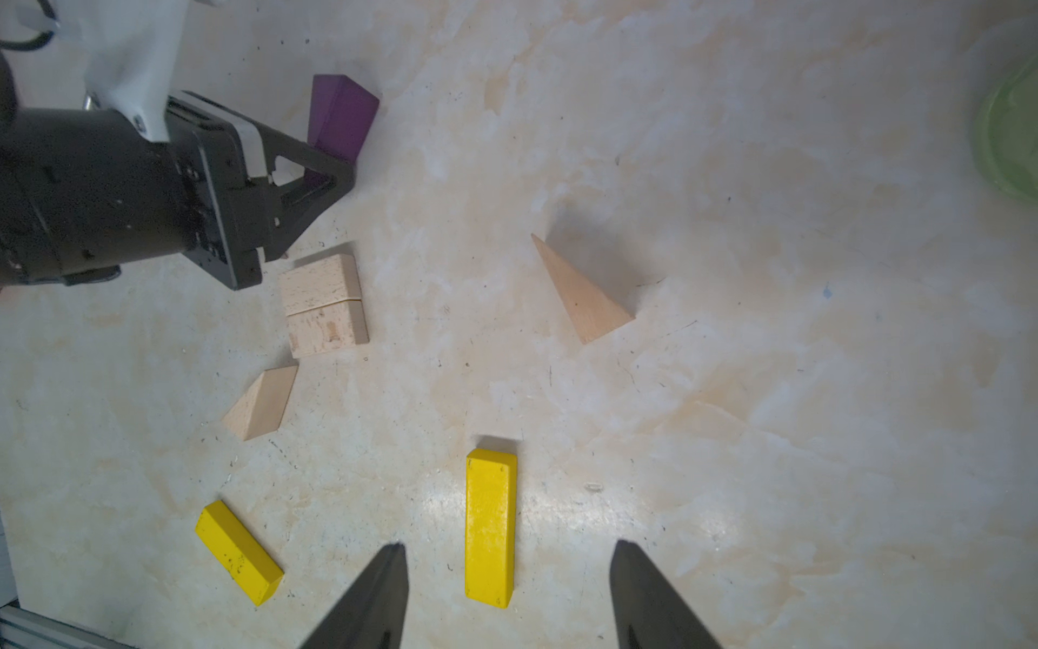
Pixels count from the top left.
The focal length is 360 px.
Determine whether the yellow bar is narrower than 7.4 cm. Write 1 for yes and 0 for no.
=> 1
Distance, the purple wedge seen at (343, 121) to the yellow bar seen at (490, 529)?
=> Roughly 25.3 cm
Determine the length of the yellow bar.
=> Roughly 9.2 cm
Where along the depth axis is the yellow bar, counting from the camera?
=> Roughly 22.5 cm
